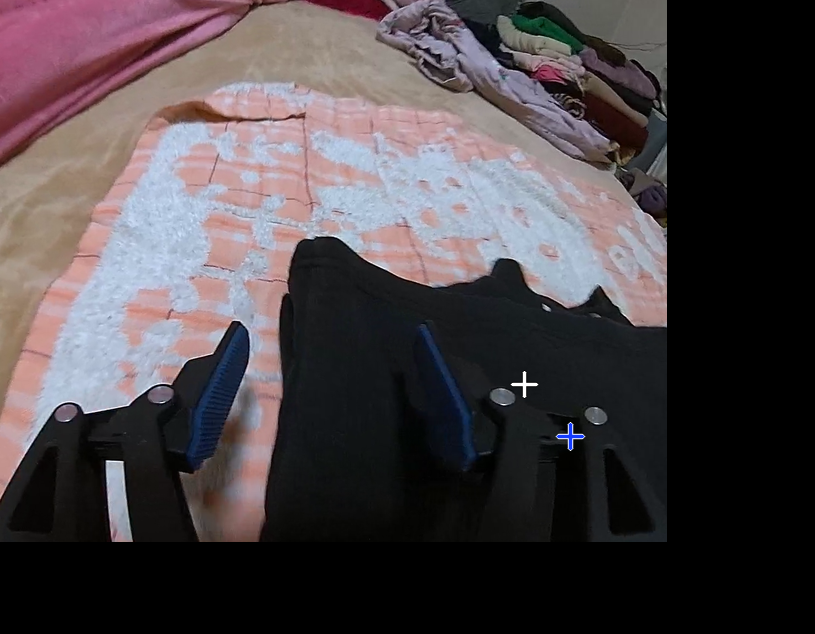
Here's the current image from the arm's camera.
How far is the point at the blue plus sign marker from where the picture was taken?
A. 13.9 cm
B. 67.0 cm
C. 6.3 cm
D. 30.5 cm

C. 6.3 cm

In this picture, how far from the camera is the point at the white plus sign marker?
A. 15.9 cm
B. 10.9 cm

A. 15.9 cm

